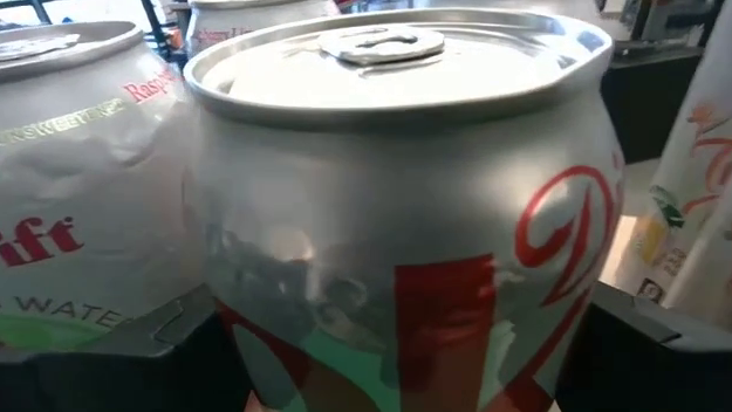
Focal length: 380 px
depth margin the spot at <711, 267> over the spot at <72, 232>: 3.8 cm.
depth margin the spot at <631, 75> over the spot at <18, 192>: 174.0 cm.
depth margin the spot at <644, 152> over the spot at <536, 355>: 204.1 cm.
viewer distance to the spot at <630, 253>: 15.6 cm.
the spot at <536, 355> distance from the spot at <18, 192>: 9.8 cm.
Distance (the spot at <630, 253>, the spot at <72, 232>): 18.7 cm.
